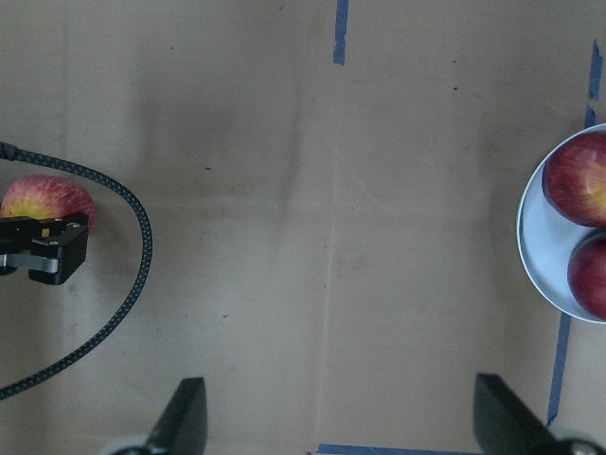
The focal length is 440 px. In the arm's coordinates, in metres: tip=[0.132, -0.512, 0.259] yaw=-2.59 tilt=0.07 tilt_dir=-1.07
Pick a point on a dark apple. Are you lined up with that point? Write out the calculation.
Dark apple: at (575, 168)
Going straight down, the gripper lands at: (319, 281)
Error right in the image ~ 0.199 m
Error up in the image ~ 0.094 m
Image right, in the arm's axes = (cos(yaw), sin(yaw)) = (cos(-2.59), sin(-2.59)) = (-0.852, -0.524)
Image up, in the arm's axes = (-sin(yaw), cos(yaw)) = (0.524, -0.852)
Move = error right * image right + error up * image up = 0.199 * (-0.852, -0.524) + 0.094 * (0.524, -0.852) = (-0.120, -0.184) m
Goal = tip + move = (0.132, -0.512) + (-0.120, -0.184) = (0.012, -0.696) m
Distance to move = sqrt((-0.120)**2 + (-0.184)**2) = 0.220 m
Lined up (within 0.02 m)? 0.220 >= 0.02, so no
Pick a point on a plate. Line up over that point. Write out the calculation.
Plate: at (547, 237)
Going straight down, the gripper lands at: (319, 281)
Error right in the image ~ 0.208 m
Error up in the image ~ 0.036 m
Image right, in the arm's axes = (cos(yaw), sin(yaw)) = (cos(-2.59), sin(-2.59)) = (-0.852, -0.524)
Image up, in the arm's axes = (-sin(yaw), cos(yaw)) = (0.524, -0.852)
Move = error right * image right + error up * image up = 0.208 * (-0.852, -0.524) + 0.036 * (0.524, -0.852) = (-0.158, -0.140) m
Goal = tip + move = (0.132, -0.512) + (-0.158, -0.140) = (-0.026, -0.652) m
Distance to move = sqrt((-0.158)**2 + (-0.140)**2) = 0.211 m
Already lined up (within 0.02 m)? 0.211 >= 0.02, so no
